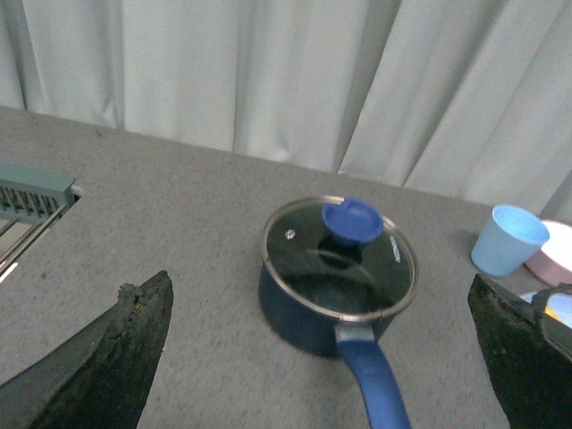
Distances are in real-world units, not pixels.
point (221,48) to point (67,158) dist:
30.1 cm
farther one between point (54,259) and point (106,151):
Point (106,151)
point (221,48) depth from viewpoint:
54.0 cm
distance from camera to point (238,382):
34.1 cm
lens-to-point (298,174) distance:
63.7 cm
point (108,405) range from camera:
7.1 cm
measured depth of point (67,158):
56.8 cm
